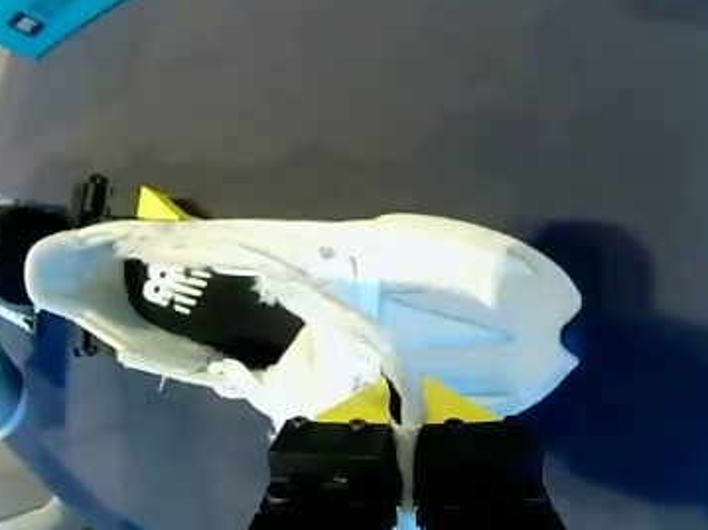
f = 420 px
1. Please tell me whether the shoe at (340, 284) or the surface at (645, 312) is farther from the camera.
surface at (645, 312)
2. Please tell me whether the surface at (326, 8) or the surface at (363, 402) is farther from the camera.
surface at (326, 8)
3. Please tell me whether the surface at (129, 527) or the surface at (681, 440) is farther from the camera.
surface at (129, 527)
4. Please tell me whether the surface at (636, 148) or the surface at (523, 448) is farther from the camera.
surface at (636, 148)
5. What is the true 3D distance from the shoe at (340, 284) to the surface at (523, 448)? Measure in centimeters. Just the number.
8.3
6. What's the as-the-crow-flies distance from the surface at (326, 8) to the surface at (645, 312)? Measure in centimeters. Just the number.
28.1
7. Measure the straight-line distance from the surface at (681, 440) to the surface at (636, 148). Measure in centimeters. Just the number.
16.7
